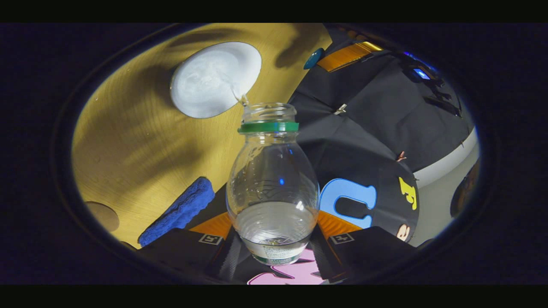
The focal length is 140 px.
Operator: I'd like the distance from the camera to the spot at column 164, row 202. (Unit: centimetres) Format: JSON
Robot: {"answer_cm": 24.3}
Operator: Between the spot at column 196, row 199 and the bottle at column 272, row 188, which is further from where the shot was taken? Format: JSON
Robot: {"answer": "spot at column 196, row 199"}
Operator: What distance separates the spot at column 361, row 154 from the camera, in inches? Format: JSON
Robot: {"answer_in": 21.3}
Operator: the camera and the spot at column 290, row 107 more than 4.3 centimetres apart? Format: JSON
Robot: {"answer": true}
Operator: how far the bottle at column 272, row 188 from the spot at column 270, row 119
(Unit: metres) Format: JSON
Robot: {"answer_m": 0.045}
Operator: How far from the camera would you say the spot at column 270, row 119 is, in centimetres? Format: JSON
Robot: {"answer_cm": 7.7}
